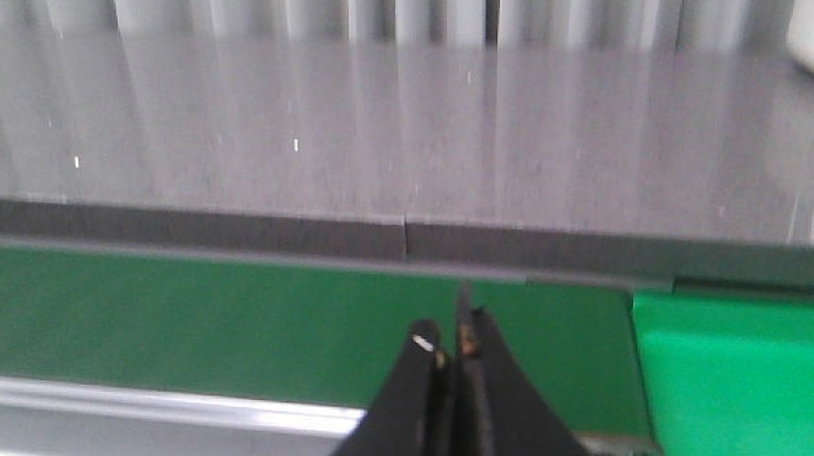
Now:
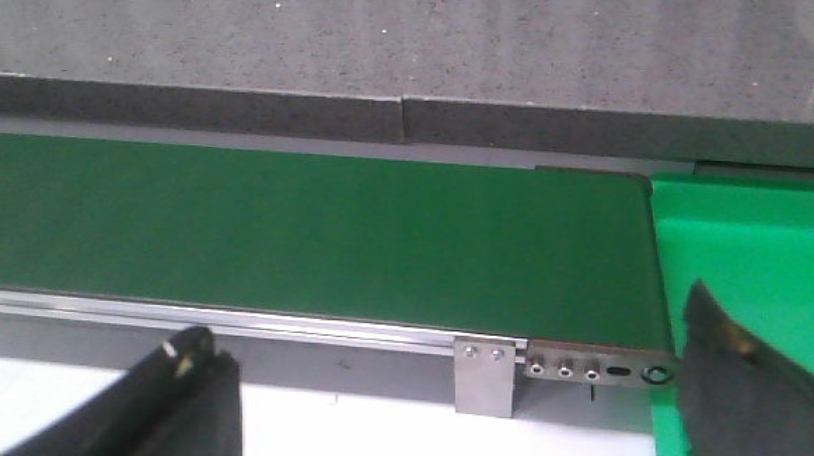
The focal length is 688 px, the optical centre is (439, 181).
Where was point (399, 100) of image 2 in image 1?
[403, 222]
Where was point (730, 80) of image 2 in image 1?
[700, 208]
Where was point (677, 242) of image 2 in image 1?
[659, 355]
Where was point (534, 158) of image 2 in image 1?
[524, 274]
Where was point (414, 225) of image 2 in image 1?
hidden
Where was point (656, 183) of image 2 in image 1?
[638, 298]
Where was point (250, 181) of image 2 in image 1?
[264, 290]
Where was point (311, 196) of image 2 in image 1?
[320, 304]
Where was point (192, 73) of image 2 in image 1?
[216, 199]
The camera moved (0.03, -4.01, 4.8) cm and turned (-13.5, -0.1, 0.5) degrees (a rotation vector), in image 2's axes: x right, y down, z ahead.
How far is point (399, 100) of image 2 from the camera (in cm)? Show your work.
In image 1: (403, 222)
Lens distortion: small
Without the rotation = (403, 222) rotated by (13.5, 0.1, -0.5) degrees = (403, 59)
Disparity in y = 59 - 100 = -41 px
Pixels from centre = 59 - 181 = -122 px
Depth = (focal length * move down - pixels from centre * move ahead) / disparity = (688 * (-4.01) - (-122) * 4.8) / (-41) = (-2758.88 - (-585.6)) / (-41) = -2173.28 / (-41) = 53.0 cm
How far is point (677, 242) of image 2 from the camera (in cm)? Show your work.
In image 1: (659, 355)
Lens distortion: small
Without the rotation = (659, 355) rotated by (13.5, 0.1, -0.5) degrees = (654, 188)
Disparity in y = 188 - 242 = -54 px
Pixels from centre = 188 - 181 = 7 px
Depth = (focal length * move down - pixels from centre * move ahead) / disparity = (688 * (-4.01) - 7 * 4.8) / (-54) = (-2758.88 - 33.6) / (-54) = -2792.48 / (-54) = 51.7 cm
